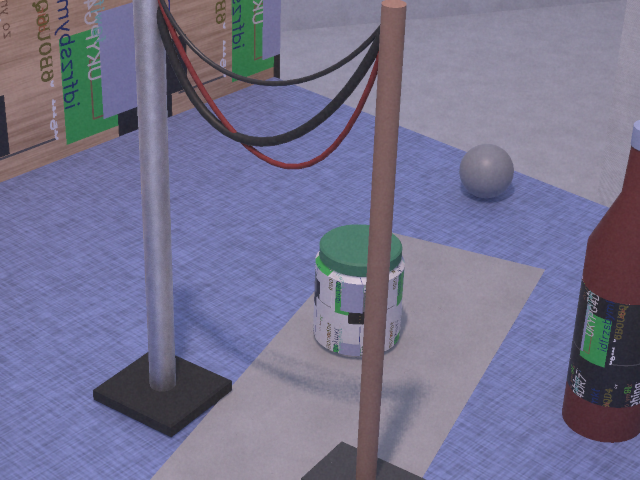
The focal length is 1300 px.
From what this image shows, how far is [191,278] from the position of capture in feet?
4.662

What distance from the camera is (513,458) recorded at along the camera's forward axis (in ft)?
3.836

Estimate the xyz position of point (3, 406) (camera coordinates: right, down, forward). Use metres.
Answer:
(-0.296, 0.155, 1.214)

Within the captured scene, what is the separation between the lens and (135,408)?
119.3 centimetres

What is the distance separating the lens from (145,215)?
3.694 ft

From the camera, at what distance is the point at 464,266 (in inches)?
57.45

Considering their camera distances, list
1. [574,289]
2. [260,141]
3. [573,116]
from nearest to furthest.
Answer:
[260,141]
[574,289]
[573,116]

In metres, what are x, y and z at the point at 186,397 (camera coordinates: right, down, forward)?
(-0.124, 0.146, 1.209)

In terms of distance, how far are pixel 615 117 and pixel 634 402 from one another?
213.7 centimetres

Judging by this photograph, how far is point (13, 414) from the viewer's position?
1.204 metres

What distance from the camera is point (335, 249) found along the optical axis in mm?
1266

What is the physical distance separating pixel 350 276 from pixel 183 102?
0.627 metres

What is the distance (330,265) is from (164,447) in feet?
0.781

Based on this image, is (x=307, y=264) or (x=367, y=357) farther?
(x=307, y=264)

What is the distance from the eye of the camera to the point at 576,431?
47.38 inches

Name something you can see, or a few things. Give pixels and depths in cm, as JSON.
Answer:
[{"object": "ball", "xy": [486, 171], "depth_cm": 156.2}]

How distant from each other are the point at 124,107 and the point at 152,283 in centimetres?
60.7

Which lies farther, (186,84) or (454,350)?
(454,350)
